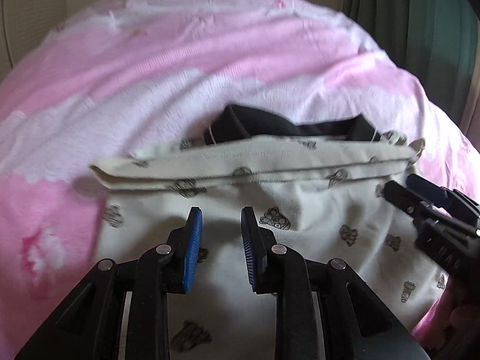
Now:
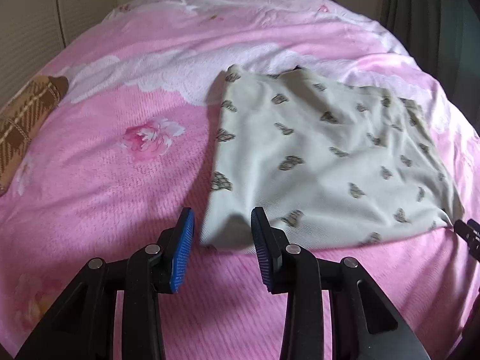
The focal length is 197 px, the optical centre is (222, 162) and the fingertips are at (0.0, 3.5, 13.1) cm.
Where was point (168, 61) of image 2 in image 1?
[64, 119]
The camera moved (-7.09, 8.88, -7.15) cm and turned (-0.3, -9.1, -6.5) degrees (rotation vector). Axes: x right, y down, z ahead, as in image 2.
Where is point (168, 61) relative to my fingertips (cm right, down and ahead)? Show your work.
In image 1: (64, 119)
Lens distortion: too large to triangulate
Depth ≈ 27.2 cm
Right of the camera ≈ -8.4 cm
Down from the camera ≈ -16.0 cm
Offset = (right, down, depth) − fingertips = (-8.4, -16.0, 27.2) − (0.0, 3.5, 13.1) = (-8.4, -19.5, 14.1) cm
Between the fingers? no
